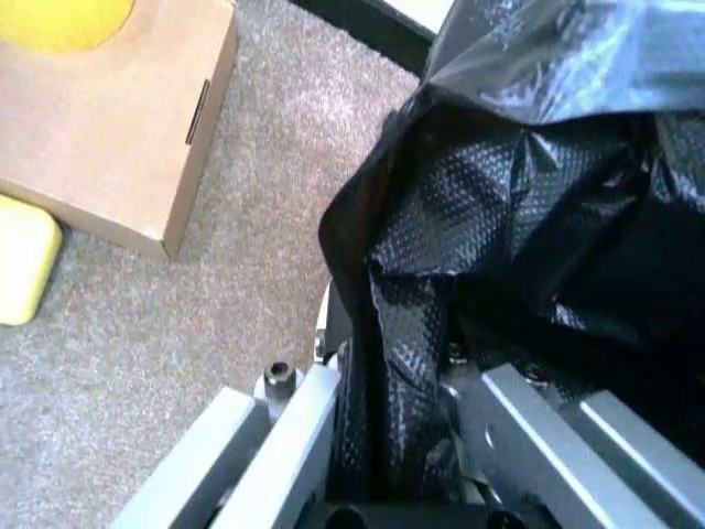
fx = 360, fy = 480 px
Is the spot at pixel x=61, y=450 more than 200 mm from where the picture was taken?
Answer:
Yes
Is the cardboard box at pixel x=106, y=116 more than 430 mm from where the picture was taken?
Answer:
No
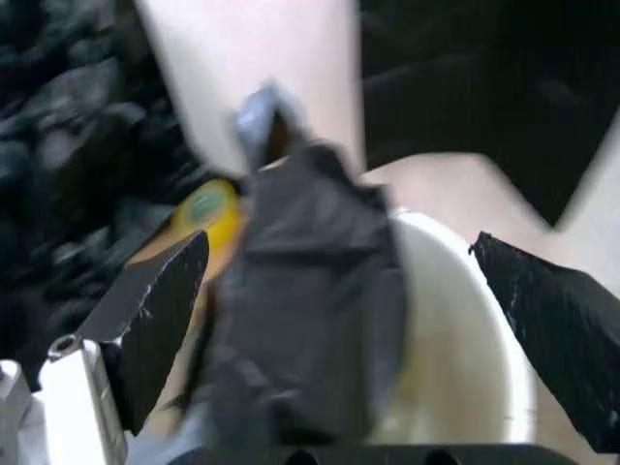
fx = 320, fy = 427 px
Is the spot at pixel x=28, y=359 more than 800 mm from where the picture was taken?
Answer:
No
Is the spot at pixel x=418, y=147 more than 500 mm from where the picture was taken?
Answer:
No
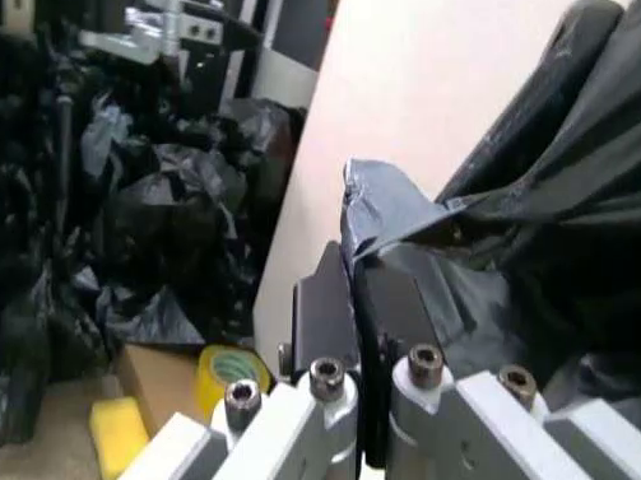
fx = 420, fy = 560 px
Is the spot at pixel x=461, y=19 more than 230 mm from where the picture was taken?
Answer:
Yes
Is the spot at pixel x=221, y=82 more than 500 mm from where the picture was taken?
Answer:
Yes
